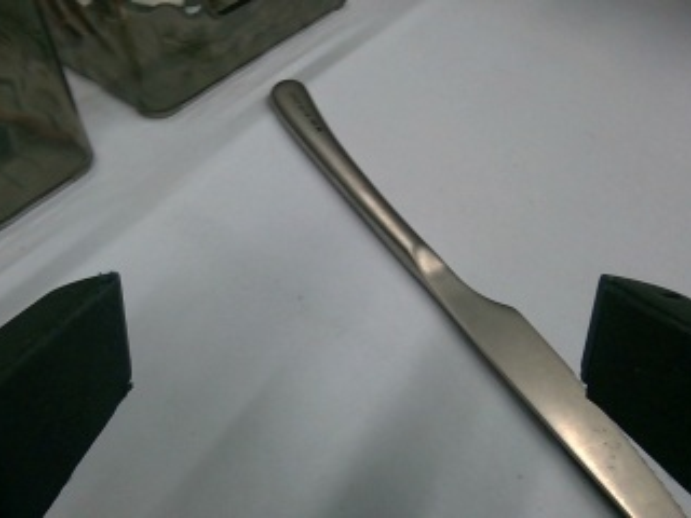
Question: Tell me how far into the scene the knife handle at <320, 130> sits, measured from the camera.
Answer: around 0.198m

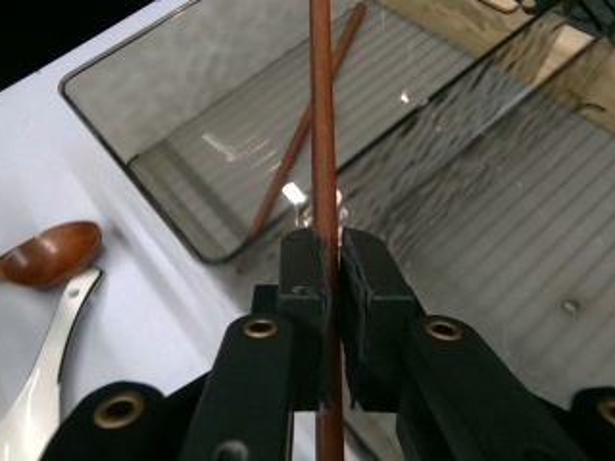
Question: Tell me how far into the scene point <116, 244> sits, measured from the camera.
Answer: around 0.260m

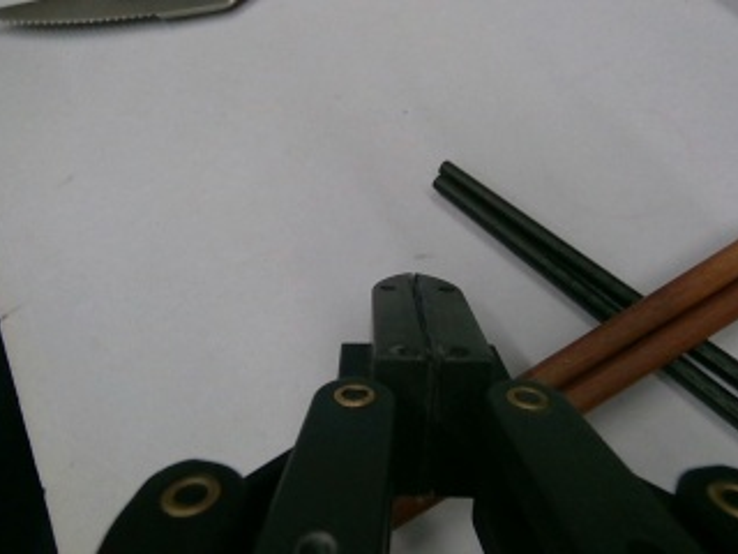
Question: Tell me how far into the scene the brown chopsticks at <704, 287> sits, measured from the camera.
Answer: around 0.111m

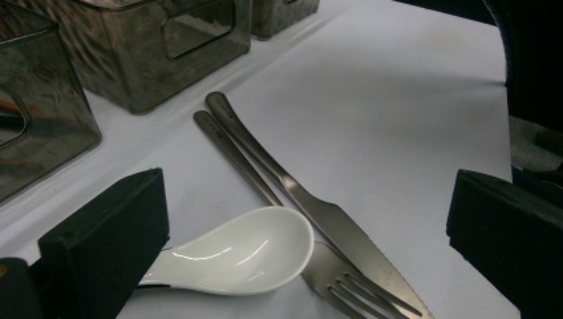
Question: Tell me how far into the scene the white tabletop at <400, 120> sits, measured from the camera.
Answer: around 0.255m

